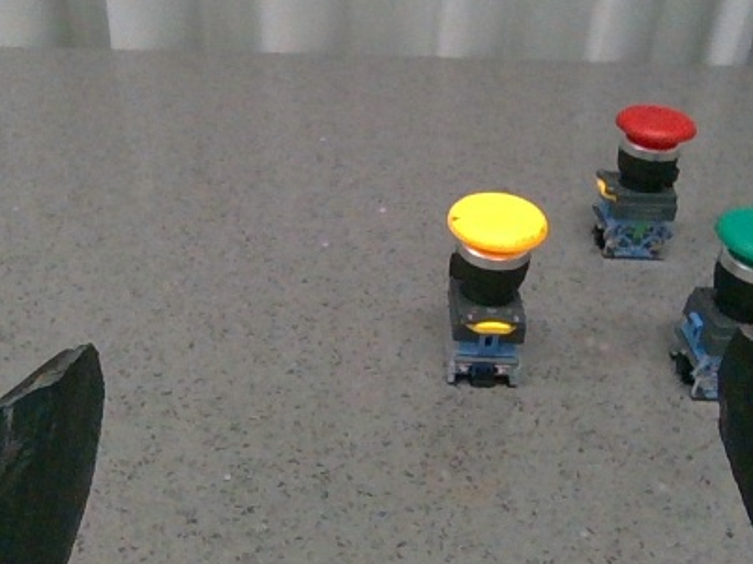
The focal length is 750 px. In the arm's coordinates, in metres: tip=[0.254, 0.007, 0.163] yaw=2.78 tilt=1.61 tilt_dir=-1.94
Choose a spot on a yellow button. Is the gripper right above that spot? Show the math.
Yellow button: at (497, 289)
Where the gripper would land: below the image
Offset right in the image: about 0.061 m
Offset up in the image: about 0.164 m
Image right, in the arm's axes = (cos(yaw), sin(yaw)) = (cos(2.78), sin(2.78)) = (-0.935, 0.354)
Image up, in the arm's axes = (-sin(yaw), cos(yaw)) = (-0.354, -0.935)
Move = offset right * image right + offset up * image up = 0.061 * (-0.935, 0.354) + 0.164 * (-0.354, -0.935) = (-0.115, -0.132) m
Goal = tip + move = (0.254, 0.007) + (-0.115, -0.132) = (0.139, -0.125) m
Distance to move = sqrt((-0.115)^2 + (-0.132)^2) = 0.175 m
Lined up (within 0.02 m)? 0.175 >= 0.02, so no
